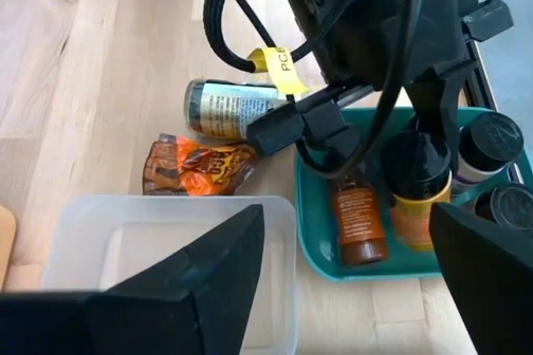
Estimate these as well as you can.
To face the brown bottle at column 355, row 223 head-on, the hand should translate 2.9 centimetres to the right and 10.1 centimetres down.
Measured sideways from the fingers, the position of the green-labelled jar at column 227, row 108 is 8.9 centimetres to the left.
Right now, the orange-brown packet at column 195, row 170 is 26.2 centimetres from the gripper tips.
The axial distance from the jaws to the green-labelled jar at column 227, row 108 is 23.0 centimetres.
The brown bottle at column 355, row 223 has a depth from the camera of 30.6 centimetres.
